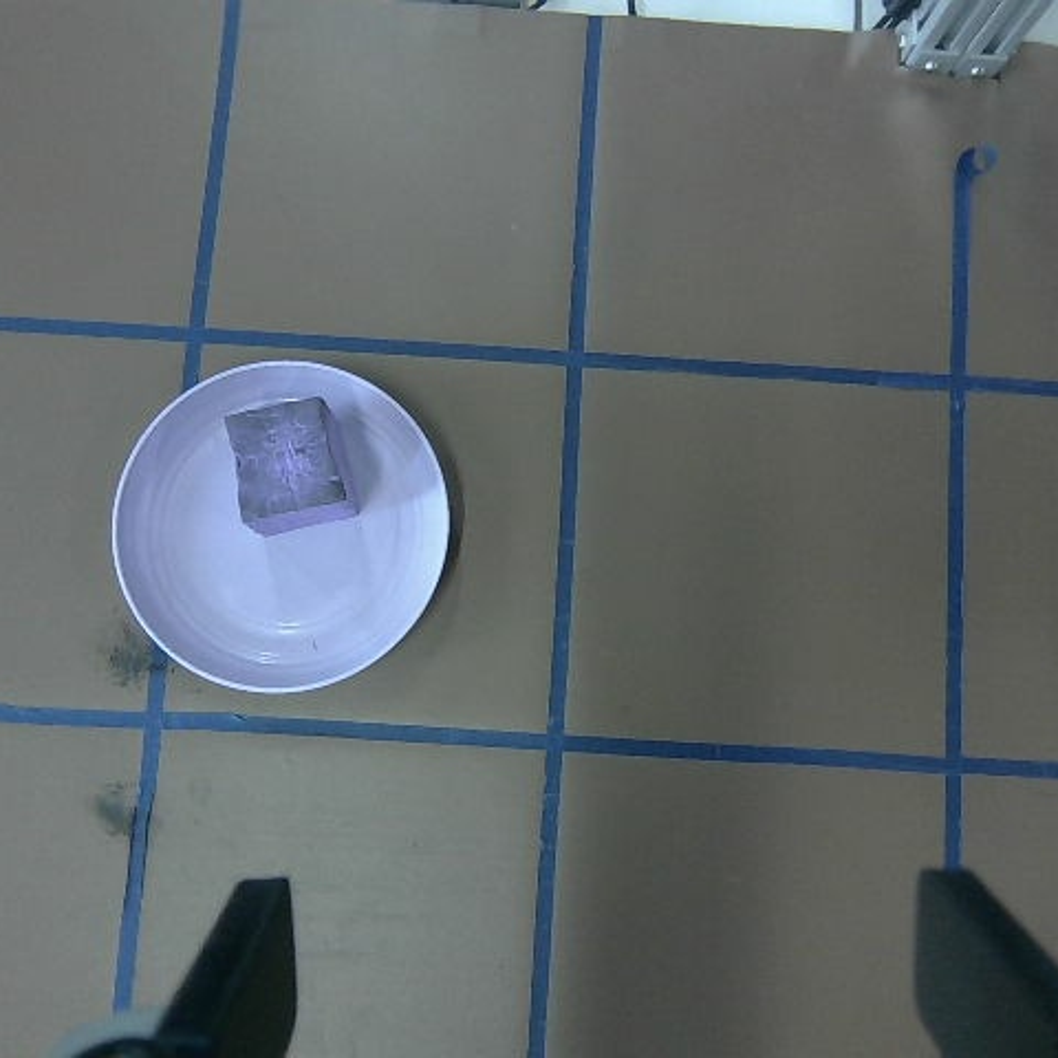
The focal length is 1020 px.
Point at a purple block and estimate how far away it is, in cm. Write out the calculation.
Pixel: (294, 472)
Opposite edges: (238, 477), (341, 453)
Apparent span = √((341 - 238)² + (477 - 453)²) = 106 px
Actual span ≈ 5.8 cm
Depth = focal length × actual span / apparent span = 1020 × 5.8 / 106 = 55.8 cm
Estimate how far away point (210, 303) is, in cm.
65.1
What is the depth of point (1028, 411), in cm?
64.7
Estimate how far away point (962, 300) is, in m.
0.658
